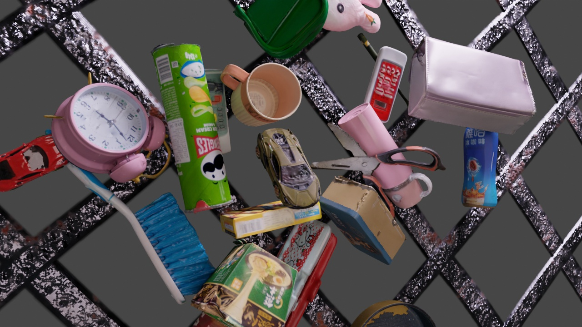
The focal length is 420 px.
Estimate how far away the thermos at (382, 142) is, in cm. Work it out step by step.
Edge pixels: (348, 112), (420, 201)
True size across the view ≈ 20.3 cm
Apparent size = √((420 - 348)² + (201 - 112)²) = 114 px
Distance = focal length × true size / apparent size = 420 × 20.3 / 114 = 74.8 cm
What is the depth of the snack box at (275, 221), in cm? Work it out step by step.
Edge pixels: (221, 227), (320, 205)
True size across the view ≈ 15.8 cm
Apparent size = √((320 - 221)² + (227 - 205)²) = 101 px
Distance = focal length × true size / apparent size = 420 × 15.8 / 101 = 65.7 cm
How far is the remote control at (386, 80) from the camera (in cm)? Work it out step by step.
Edge pixels: (400, 51), (380, 120)
True size across the view ≈ 13.2 cm
Apparent size = √((400 - 380)² + (120 - 51)²) = 72 px
Distance = focal length × true size / apparent size = 420 × 13.2 / 72 = 77.0 cm
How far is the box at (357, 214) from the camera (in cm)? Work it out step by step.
Edge pixels: (331, 181), (395, 254)
True size across the view ≈ 15.9 cm
Apparent size = √((395 - 331)² + (254 - 181)²) = 97 px
Distance = focal length × true size / apparent size = 420 × 15.9 / 97 = 68.8 cm
